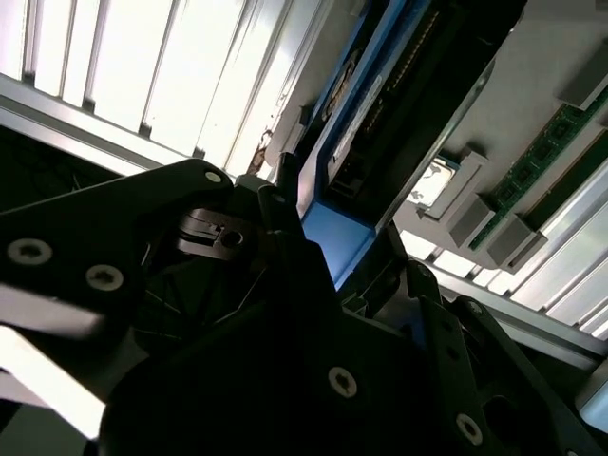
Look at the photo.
[request] How much is the distance from the point at 66,171 to the disk seen at 380,105?
1) 133 cm
2) 40 cm
3) 73 cm
[reply] 1
[request] Is the disk seen at 380,105 nearer to the camera than the point at 87,95, or the other way round?
1) the point at 87,95
2) the disk seen at 380,105
[reply] 2
[request] Which of the point at 66,171 or the point at 577,223 is the shorter distance from the camera?
1) the point at 577,223
2) the point at 66,171
[reply] 1
[request] Say the depth of the point at 532,71.
1) 40 cm
2) 23 cm
3) 13 cm
[reply] 2
[request] Check: the point at 47,101 nearer than 20 cm to camera?
1) No
2) Yes
[reply] 1
[request] Please tell me the depth of the point at 234,199 as seen from the camera.
1) 47 cm
2) 23 cm
3) 12 cm
[reply] 3
[request] how far away is the point at 38,263 from the camera in this shot
1) 6 cm
2) 4 cm
[reply] 1
